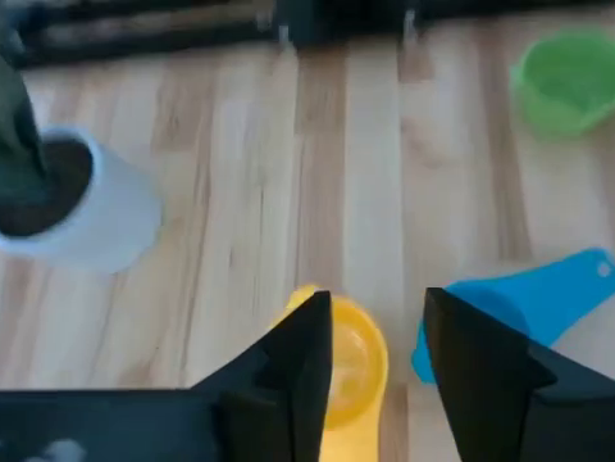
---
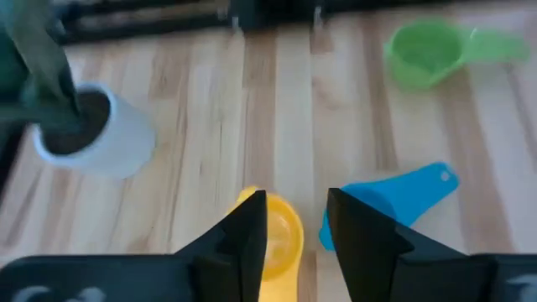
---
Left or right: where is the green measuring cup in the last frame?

right

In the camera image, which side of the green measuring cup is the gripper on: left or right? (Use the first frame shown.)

left

